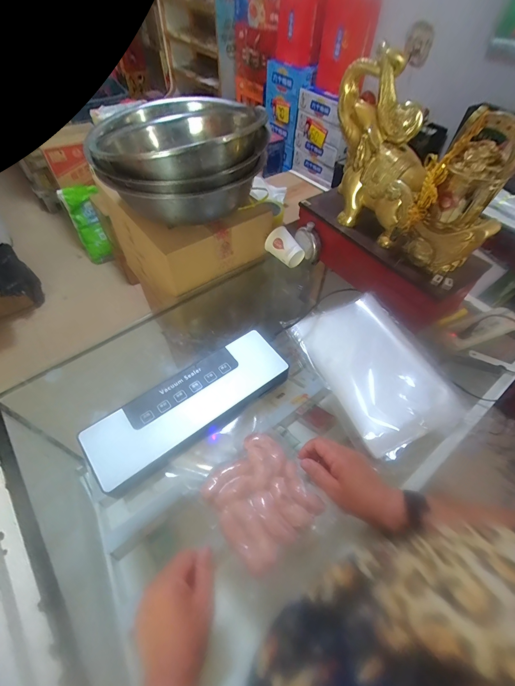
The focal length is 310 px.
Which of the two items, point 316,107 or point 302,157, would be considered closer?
point 316,107

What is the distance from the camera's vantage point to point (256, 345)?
1.890 ft

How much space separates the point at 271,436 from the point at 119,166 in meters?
0.568

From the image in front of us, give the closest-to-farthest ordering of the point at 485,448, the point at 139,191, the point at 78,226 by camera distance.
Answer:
the point at 139,191
the point at 485,448
the point at 78,226

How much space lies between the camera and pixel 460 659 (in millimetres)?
167

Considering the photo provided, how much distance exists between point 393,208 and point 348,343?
27.6 centimetres

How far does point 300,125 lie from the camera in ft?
6.415

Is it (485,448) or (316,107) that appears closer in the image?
(485,448)

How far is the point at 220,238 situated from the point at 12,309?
1736mm

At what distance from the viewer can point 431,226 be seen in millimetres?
555

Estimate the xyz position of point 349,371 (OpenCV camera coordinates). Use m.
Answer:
(0.174, 0.053, 0.582)

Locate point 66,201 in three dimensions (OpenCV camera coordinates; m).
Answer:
(-1.172, -0.869, 1.893)

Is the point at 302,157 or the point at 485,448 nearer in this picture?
the point at 485,448

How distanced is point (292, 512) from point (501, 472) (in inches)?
55.34

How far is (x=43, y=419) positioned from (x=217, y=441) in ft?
1.246

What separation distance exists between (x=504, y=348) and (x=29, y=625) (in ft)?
3.078

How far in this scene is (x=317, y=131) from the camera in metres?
1.892

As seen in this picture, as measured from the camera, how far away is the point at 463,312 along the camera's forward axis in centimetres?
69.2

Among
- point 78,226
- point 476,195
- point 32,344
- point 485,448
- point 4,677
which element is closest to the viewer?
point 4,677

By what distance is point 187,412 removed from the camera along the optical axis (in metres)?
0.505

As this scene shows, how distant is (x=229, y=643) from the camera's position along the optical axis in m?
0.442

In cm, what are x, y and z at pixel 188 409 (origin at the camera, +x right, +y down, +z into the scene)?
(-11.3, 11.0, 50.6)

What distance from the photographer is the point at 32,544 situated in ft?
1.429
